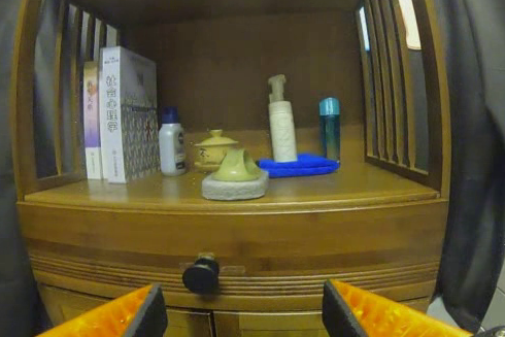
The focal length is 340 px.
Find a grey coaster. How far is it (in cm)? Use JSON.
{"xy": [215, 189], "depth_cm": 42.2}
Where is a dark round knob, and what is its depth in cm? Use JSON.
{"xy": [202, 273], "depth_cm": 34.0}
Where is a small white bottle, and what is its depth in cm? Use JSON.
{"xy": [170, 132], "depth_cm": 67.7}
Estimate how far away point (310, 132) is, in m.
0.790
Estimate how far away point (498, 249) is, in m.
0.810
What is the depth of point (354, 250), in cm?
35.6
